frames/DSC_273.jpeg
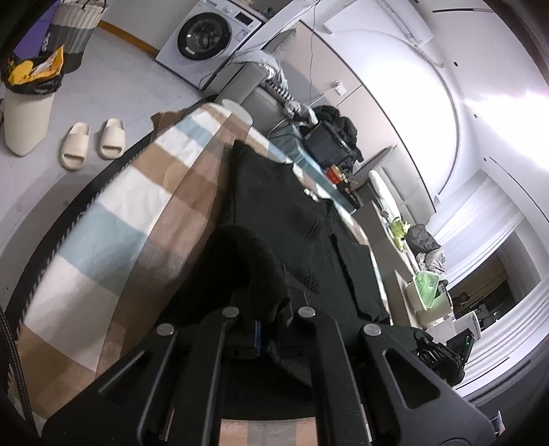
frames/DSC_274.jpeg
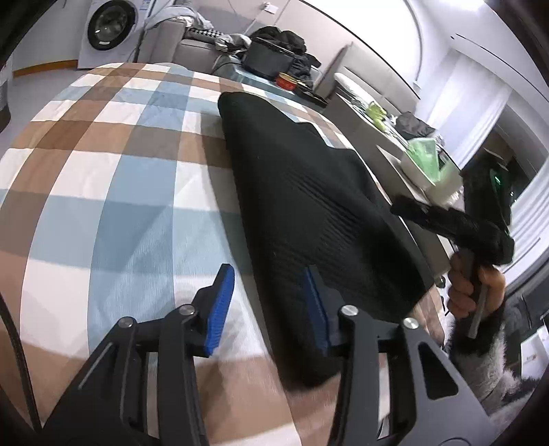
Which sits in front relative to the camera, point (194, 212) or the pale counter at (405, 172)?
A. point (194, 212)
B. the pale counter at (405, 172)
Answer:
A
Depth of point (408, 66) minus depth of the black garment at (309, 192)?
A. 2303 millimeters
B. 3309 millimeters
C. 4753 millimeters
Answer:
A
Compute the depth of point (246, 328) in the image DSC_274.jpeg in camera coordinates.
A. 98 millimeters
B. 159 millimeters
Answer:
B
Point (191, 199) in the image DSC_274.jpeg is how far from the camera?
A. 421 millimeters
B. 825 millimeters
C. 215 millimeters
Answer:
C
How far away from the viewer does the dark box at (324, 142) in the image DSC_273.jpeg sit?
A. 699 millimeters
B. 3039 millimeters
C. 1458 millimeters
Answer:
C
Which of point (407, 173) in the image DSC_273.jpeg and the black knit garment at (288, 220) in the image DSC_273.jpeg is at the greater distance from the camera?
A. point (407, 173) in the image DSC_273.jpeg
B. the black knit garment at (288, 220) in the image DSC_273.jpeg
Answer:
A
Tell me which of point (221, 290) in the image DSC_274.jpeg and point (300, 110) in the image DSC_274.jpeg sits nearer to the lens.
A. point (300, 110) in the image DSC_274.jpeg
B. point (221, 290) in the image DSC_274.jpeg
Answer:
B
